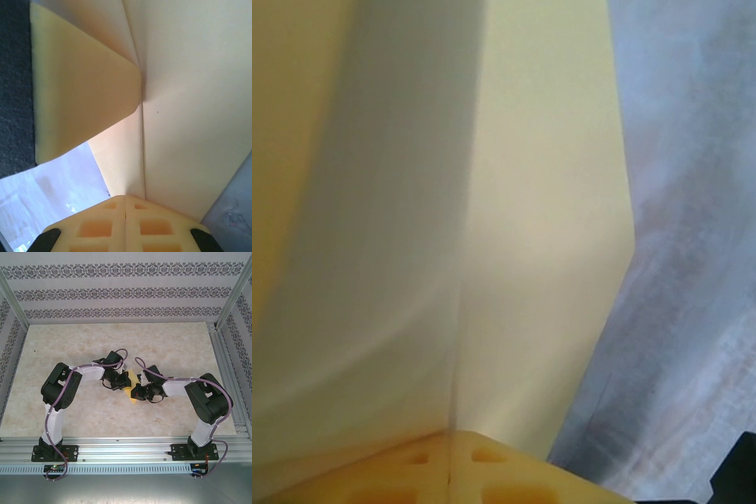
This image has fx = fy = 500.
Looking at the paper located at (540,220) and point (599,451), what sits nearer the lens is the paper located at (540,220).
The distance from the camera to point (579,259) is 0.10m.
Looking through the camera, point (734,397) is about 0.28m away.
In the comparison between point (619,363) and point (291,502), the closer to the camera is point (291,502).
